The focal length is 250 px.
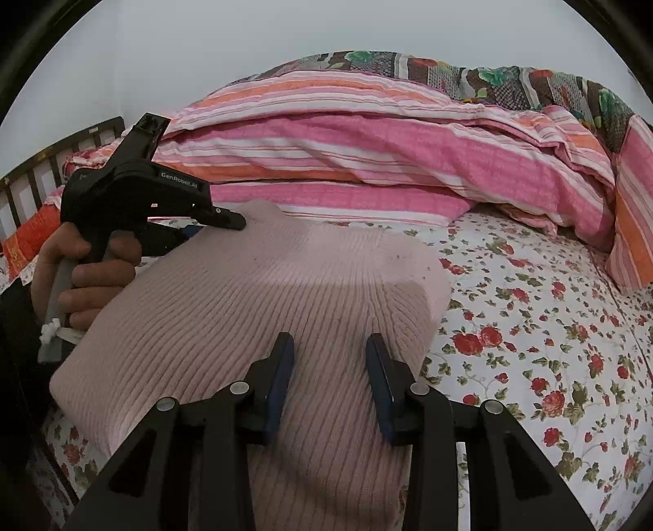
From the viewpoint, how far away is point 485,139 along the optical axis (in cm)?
26.8

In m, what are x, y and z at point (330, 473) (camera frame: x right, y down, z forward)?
(0.000, 0.071, 0.072)

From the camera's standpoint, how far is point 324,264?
7.26 inches

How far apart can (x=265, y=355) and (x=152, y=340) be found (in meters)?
0.066

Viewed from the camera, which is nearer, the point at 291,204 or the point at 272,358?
the point at 272,358

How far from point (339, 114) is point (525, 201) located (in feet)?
0.987

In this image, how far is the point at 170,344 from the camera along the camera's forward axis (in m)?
0.111

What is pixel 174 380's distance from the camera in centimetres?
9.5

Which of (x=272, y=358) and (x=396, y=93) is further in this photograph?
(x=396, y=93)

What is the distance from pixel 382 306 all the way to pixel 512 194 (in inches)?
11.68

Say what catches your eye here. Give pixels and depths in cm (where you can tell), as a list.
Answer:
- floral bedsheet [531, 327]: 15.6 cm
- pale pink ribbed knit garment [245, 294]: 15.3 cm
- patchwork cover [490, 82]
- dark slatted headboard [25, 184]

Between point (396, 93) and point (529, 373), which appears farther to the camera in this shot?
point (396, 93)

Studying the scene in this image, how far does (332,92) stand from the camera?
0.301 meters

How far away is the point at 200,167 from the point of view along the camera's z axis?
0.393 meters

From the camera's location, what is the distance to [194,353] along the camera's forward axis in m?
0.110

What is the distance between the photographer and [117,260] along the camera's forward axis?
0.440ft

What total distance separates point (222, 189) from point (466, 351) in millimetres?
441

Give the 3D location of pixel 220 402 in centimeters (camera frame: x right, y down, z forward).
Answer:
(-3.5, 3.9, 6.7)
